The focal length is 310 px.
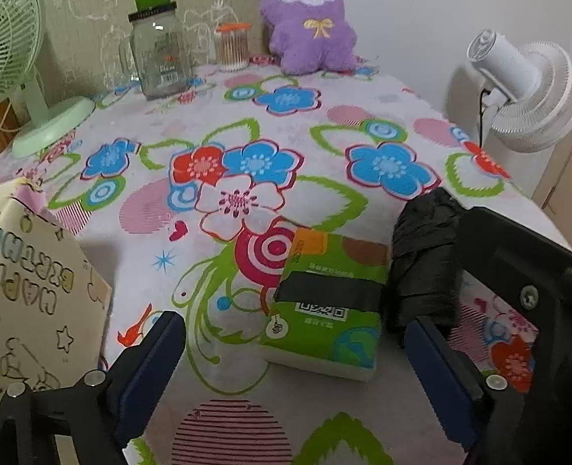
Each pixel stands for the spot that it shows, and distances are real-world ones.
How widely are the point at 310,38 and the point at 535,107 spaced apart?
0.474 meters

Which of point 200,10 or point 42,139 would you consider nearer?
point 42,139

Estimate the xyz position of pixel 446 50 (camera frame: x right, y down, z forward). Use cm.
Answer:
(37.8, -43.1, 56.6)

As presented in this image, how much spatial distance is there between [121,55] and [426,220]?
0.584m

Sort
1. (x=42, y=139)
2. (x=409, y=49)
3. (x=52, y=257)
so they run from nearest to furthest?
(x=52, y=257), (x=42, y=139), (x=409, y=49)

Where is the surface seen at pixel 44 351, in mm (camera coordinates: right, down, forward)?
(-105, 52, 97)

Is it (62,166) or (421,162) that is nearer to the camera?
(421,162)

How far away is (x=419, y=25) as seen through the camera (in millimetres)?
516

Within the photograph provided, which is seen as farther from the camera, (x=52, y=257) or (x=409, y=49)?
(x=409, y=49)

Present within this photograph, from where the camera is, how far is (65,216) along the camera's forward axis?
0.781 feet

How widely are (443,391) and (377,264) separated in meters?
0.087

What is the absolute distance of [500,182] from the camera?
234mm

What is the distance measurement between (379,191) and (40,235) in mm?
224

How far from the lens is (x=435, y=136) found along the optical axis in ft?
0.943

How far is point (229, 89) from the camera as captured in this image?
1.295 feet

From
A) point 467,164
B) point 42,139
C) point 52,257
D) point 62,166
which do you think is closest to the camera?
point 52,257

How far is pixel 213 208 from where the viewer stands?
228 millimetres

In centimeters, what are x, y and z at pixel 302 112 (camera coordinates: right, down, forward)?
(1.8, -13.4, 32.7)

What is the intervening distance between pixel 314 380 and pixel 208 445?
62 millimetres

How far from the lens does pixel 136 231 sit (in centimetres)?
21.7

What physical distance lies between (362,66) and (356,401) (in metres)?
0.491

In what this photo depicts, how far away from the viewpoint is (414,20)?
0.508 metres

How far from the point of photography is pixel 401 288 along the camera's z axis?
0.149m
